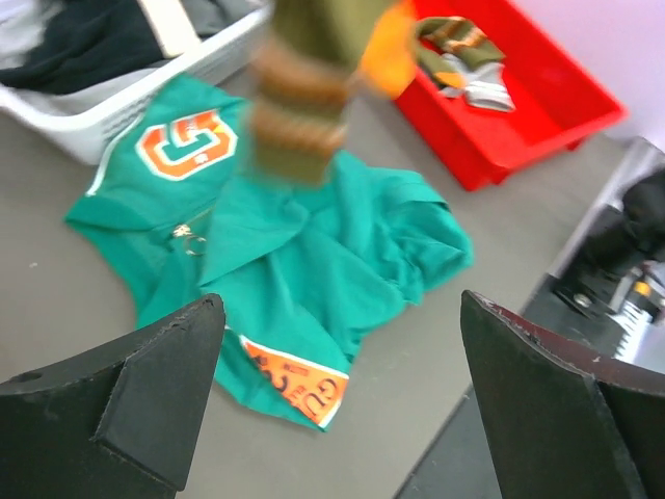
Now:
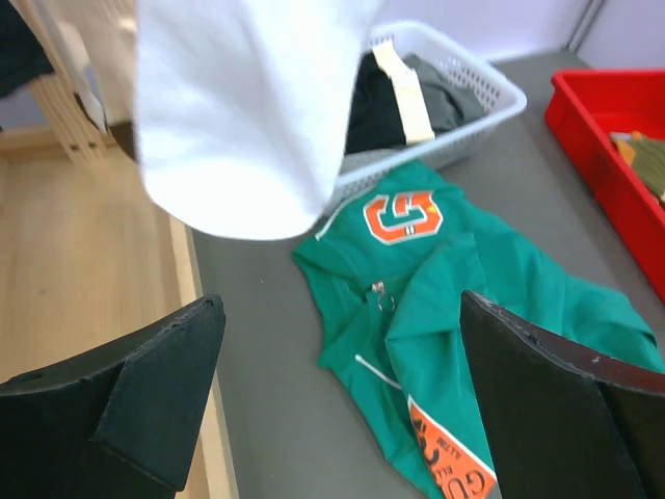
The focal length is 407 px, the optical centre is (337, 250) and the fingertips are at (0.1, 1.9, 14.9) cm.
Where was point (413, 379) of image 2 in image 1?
[240, 317]
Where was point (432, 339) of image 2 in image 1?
[251, 269]
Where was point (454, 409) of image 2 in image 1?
[290, 330]
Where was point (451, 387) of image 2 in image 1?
[281, 310]
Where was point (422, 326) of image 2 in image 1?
[236, 260]
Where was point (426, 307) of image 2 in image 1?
[236, 237]
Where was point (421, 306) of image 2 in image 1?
[230, 238]
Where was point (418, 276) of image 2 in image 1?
[219, 206]
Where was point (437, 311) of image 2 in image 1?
[249, 238]
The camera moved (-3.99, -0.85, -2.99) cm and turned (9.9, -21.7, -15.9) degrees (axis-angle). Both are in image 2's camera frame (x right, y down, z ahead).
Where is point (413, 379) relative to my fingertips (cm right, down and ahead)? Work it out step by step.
Match in image 1: (240, 317)
Lens distortion: small
Corrected for the turn = (240, 317) rotated by (-9.9, 21.7, 15.9) degrees = (369, 381)
Shift in x = 369 − 413 = -44 px
Pixels from centre = 369 − 337 = 32 px
Depth = (focal length × move right − pixels from centre × move ahead) / shift = (407 × (-3.99) − 32 × (-2.99)) / (-44) = (-1623.93 − (-95.68)) / (-44) = -1528.25 / (-44) = 34.7 cm
Right of the camera = (x − centre x) × depth / focal length = (413 − 337) × 34.7 / 407 = 6.5 cm
Down from the camera = (y − centre y) × depth / focal length = (379 − 250) × 34.7 / 407 = 11.0 cm
Offset = (right, down, depth) − fingertips = (6.5, 11.0, 34.7) − (0.1, 1.9, 14.9) = (6.4, 9.1, 19.8) cm
Between the fingers? no
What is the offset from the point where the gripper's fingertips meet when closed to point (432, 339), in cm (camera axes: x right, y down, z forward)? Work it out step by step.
Match in image 1: (251, 269)
Lens distortion: small
Corrected for the turn = (251, 269) rotated by (-9.9, 21.7, 15.9) degrees = (393, 337)
Shift in x = 393 − 432 = -39 px
Pixels from centre = 393 − 337 = 56 px
Depth = (focal length × move right − pixels from centre × move ahead) / shift = (407 × (-3.99) − 56 × (-2.99)) / (-39) = (-1623.93 − (-167.44)) / (-39) = -1456.49 / (-39) = 37.3 cm
Right of the camera = (x − centre x) × depth / focal length = (432 − 337) × 37.3 / 407 = 8.7 cm
Down from the camera = (y − centre y) × depth / focal length = (339 − 250) × 37.3 / 407 = 8.2 cm
Offset = (right, down, depth) − fingertips = (8.7, 8.2, 37.3) − (0.1, 1.9, 14.9) = (8.6, 6.3, 22.4) cm
Between the fingers? no
